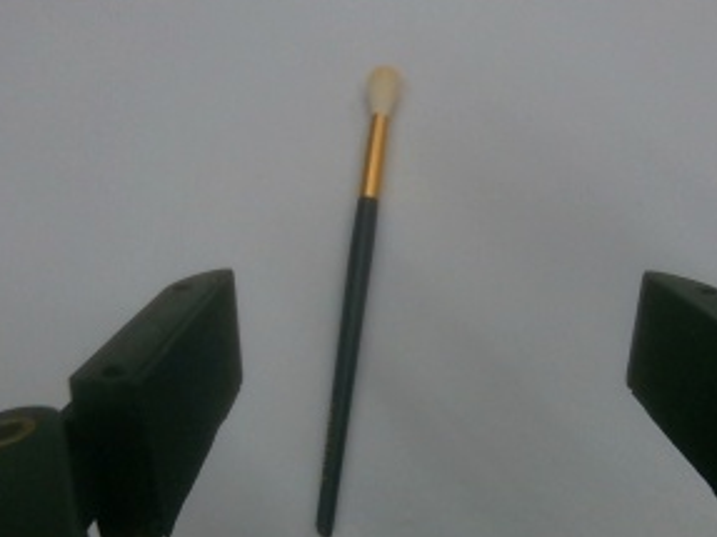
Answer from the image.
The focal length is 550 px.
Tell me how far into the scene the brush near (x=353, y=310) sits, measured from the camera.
183 millimeters.

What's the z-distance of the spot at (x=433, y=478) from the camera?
169 millimeters.

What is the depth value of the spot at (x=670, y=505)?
166 millimeters.

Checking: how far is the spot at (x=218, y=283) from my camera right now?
91 millimeters.

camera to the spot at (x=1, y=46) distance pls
217 millimeters.

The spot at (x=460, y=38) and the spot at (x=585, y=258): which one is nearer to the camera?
The spot at (x=585, y=258).

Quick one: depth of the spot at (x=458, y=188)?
202 millimeters.

